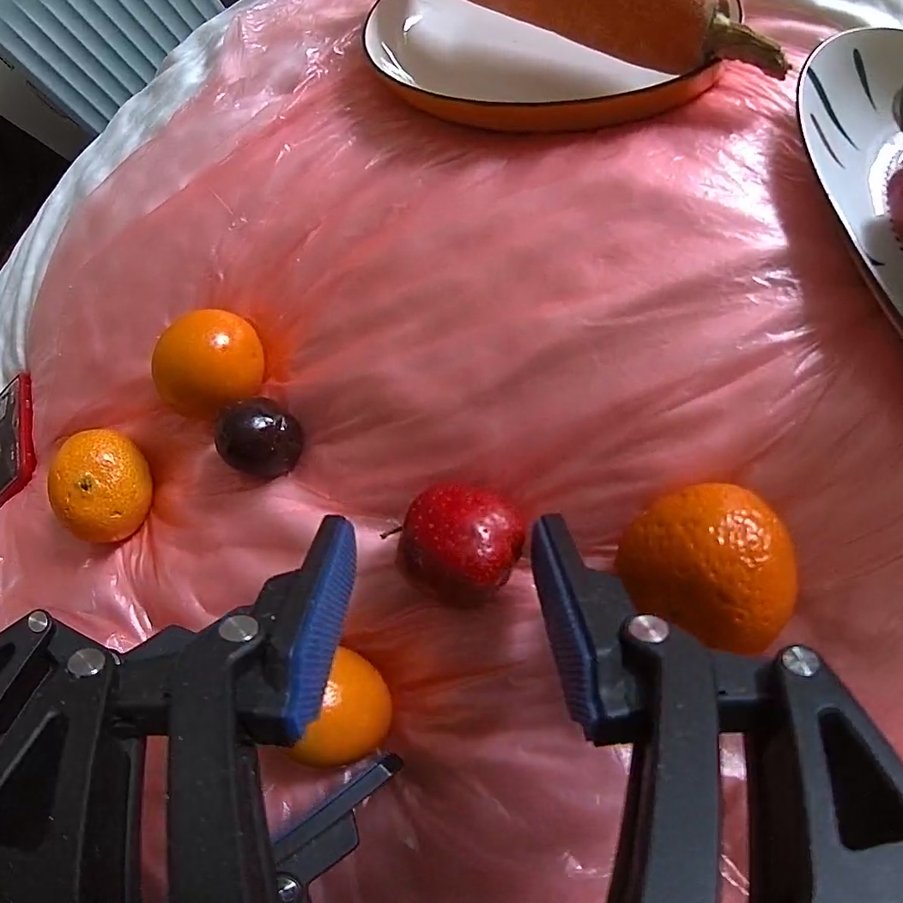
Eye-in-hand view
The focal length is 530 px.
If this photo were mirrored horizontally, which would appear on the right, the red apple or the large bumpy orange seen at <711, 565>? the red apple
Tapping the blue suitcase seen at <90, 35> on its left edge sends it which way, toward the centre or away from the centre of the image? toward the centre
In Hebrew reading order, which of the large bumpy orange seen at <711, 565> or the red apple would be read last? the red apple
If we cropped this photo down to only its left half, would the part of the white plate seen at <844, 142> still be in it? no
